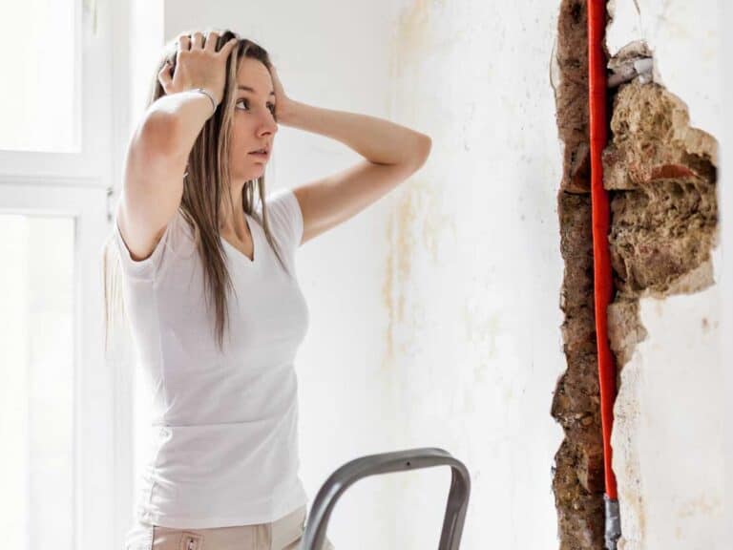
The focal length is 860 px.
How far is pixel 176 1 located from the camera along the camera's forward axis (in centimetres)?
185

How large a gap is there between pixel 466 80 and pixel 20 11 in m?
1.14

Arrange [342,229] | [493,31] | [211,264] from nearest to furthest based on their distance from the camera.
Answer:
1. [211,264]
2. [493,31]
3. [342,229]

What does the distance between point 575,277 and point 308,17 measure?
97 cm

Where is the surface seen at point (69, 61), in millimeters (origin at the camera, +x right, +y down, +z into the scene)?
(-738, -530, 2106)

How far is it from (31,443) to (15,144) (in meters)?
0.73

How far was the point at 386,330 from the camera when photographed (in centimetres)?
203

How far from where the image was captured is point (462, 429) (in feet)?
5.57

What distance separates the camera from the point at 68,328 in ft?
6.83

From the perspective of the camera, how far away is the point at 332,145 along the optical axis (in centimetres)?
199

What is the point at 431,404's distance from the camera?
1.83 meters

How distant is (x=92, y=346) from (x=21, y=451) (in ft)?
0.99

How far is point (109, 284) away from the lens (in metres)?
1.52

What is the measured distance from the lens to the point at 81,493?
6.73 feet

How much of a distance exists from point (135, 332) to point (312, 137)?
769mm

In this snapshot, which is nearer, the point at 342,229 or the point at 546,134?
the point at 546,134

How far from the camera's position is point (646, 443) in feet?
3.94

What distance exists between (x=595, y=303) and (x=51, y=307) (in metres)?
1.35

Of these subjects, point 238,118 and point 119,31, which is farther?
point 119,31

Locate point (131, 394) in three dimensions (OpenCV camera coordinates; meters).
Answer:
(-0.57, 0.29, 2.07)

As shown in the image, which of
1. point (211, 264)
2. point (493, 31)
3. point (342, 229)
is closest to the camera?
point (211, 264)

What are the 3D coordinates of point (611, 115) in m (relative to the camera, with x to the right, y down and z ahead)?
(0.36, -0.23, 1.28)

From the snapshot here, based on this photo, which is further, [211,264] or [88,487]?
[88,487]
